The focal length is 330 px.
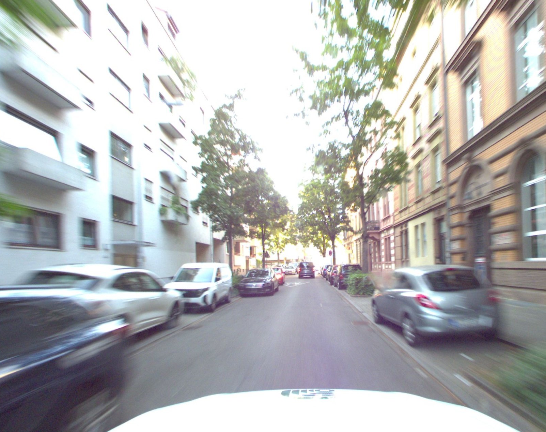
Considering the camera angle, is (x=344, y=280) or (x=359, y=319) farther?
(x=344, y=280)

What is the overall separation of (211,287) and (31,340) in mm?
9748

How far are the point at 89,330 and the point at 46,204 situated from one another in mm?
10294

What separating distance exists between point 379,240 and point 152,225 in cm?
1943

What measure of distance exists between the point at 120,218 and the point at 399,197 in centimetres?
1750

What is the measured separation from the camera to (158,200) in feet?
64.8

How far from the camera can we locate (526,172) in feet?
32.6

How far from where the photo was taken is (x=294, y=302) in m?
13.7

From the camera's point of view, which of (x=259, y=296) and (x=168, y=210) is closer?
(x=259, y=296)

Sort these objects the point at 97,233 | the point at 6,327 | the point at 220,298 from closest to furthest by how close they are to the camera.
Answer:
1. the point at 6,327
2. the point at 220,298
3. the point at 97,233

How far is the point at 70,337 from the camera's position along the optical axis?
278cm

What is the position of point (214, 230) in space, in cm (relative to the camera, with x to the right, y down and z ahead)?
(-418, 119, 2523)

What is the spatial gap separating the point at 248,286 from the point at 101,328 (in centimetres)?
1412

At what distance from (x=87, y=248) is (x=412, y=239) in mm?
17167

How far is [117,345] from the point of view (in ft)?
10.7

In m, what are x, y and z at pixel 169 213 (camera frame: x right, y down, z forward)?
(-5.78, -0.01, 19.69)

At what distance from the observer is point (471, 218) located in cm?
1342

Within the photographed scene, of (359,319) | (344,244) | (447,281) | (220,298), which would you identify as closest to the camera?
(447,281)

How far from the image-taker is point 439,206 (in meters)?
15.5

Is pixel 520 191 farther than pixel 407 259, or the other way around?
pixel 407 259

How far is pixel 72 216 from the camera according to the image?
41.6ft

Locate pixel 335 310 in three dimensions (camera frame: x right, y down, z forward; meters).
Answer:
(2.21, 3.24, 10.98)

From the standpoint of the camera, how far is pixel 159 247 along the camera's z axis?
19.3 metres
